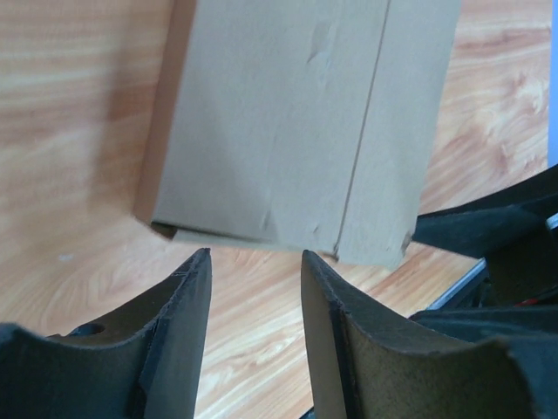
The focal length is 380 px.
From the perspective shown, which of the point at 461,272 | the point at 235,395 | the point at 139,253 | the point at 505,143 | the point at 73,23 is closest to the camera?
the point at 73,23

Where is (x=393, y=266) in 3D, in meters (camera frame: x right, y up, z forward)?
(0.064, -0.032, 0.215)

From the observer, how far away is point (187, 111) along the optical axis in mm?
158

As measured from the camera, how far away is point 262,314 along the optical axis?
10.54 inches

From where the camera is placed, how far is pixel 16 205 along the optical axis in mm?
165

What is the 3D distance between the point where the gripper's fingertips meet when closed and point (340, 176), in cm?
7.1

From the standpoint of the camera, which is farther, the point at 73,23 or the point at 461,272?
the point at 461,272

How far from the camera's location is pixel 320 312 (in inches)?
3.92

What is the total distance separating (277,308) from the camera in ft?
0.91

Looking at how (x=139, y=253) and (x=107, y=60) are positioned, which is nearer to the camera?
(x=107, y=60)

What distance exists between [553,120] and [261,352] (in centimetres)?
60.5

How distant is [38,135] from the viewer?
0.551 ft

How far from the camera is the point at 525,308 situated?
199mm

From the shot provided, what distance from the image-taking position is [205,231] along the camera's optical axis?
6.55 inches

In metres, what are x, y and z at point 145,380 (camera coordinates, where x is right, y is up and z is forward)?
(-0.022, -0.028, 0.059)

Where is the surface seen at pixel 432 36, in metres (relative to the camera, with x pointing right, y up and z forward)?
(0.089, 0.101, 0.223)

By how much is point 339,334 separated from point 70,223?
156 millimetres

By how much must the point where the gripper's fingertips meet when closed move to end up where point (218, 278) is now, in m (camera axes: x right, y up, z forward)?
(-0.030, -0.026, 0.092)

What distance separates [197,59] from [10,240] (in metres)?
0.12

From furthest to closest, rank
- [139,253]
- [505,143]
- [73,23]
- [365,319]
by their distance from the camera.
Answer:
1. [505,143]
2. [139,253]
3. [73,23]
4. [365,319]

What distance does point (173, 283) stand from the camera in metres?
0.10

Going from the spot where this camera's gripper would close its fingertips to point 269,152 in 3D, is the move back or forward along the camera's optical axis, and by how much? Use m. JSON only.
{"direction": "forward", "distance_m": 0.028}

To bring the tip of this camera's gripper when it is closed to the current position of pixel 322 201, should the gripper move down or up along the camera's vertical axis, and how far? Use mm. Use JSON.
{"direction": "up", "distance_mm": 23}

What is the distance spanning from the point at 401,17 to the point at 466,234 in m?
0.14

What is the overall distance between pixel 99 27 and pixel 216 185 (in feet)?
0.33

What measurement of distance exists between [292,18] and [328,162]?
0.07m

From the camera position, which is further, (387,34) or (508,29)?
(508,29)
